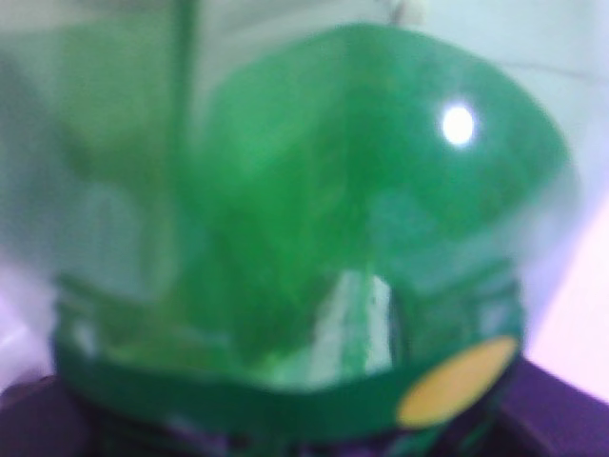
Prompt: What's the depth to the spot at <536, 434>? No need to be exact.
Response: Somewhere near 6cm.

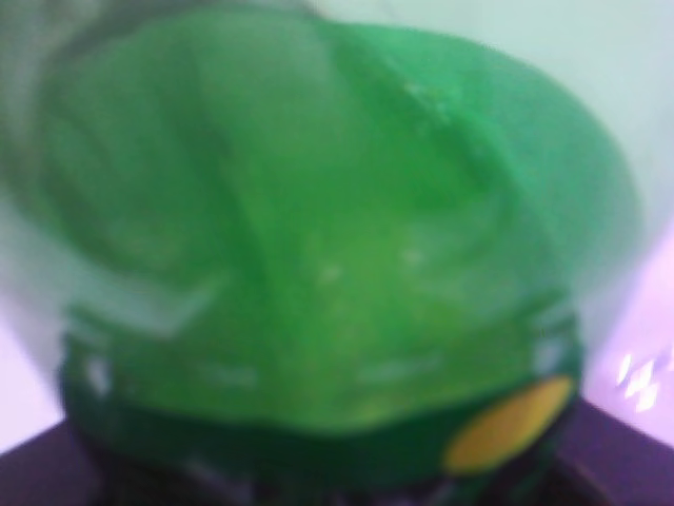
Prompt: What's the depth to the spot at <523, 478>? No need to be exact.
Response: Somewhere near 7cm.

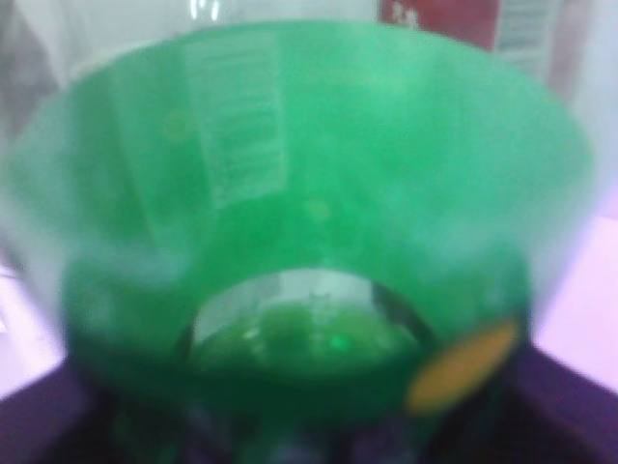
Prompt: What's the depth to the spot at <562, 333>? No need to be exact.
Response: Somewhere near 19cm.

